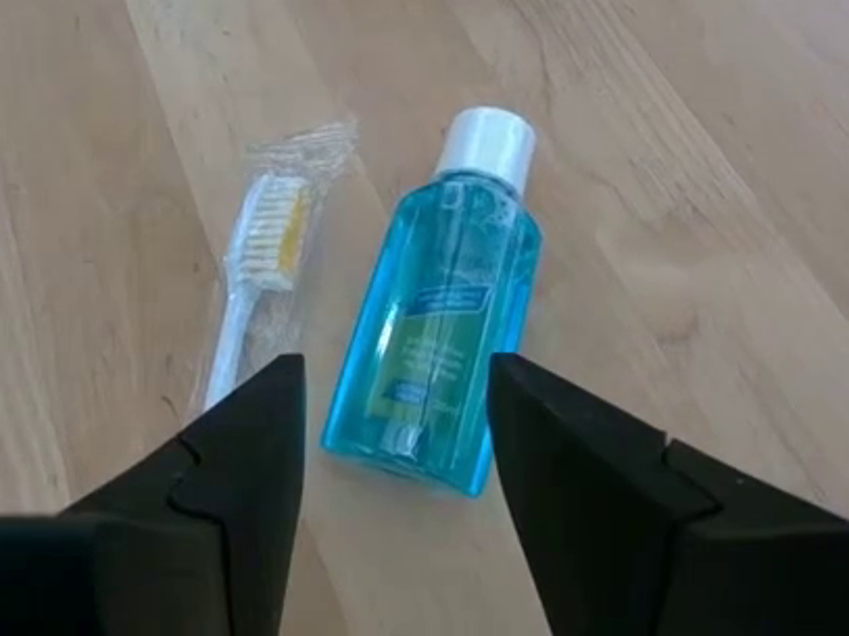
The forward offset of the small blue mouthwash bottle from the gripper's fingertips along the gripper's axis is 3.4 cm.
